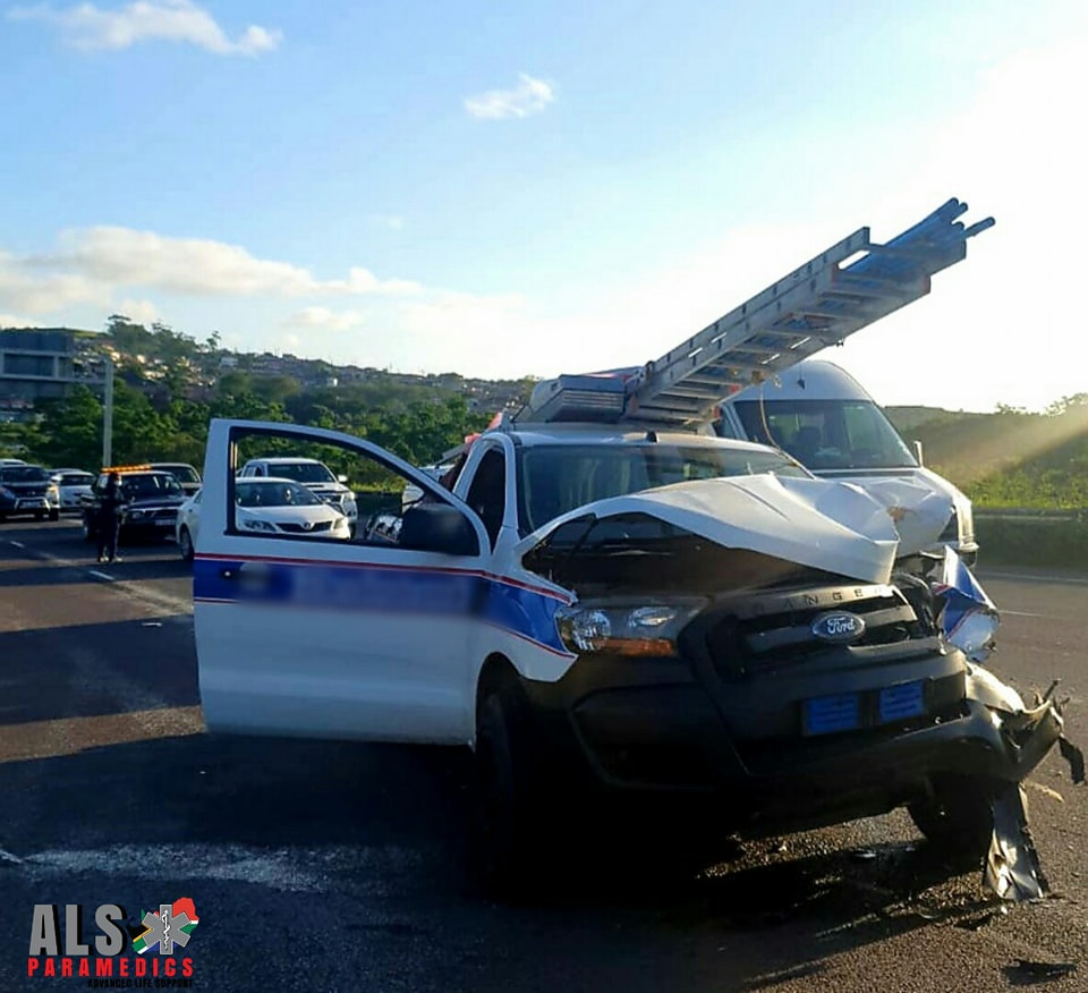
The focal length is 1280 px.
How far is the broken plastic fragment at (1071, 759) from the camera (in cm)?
528.1
